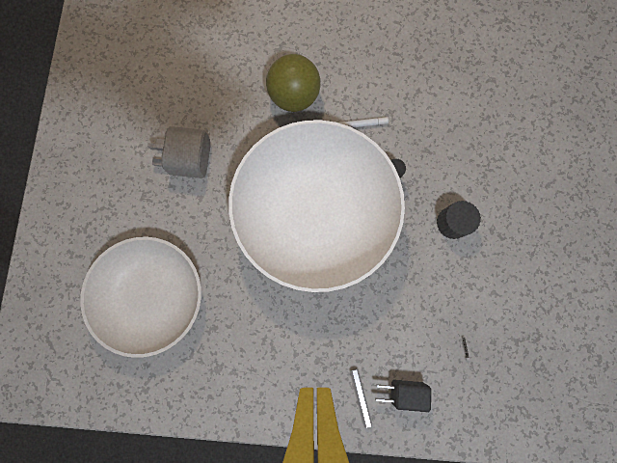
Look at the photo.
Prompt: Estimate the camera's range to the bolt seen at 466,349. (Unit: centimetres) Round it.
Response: 43 centimetres

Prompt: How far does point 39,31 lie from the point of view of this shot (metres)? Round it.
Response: 1.43 metres

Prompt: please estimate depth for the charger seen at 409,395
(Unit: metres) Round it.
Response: 0.40 metres

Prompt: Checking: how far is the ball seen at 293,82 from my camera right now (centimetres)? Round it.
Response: 41 centimetres

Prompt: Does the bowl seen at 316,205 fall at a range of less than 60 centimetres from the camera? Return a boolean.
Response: True

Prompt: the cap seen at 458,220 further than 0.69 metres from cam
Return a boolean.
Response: False

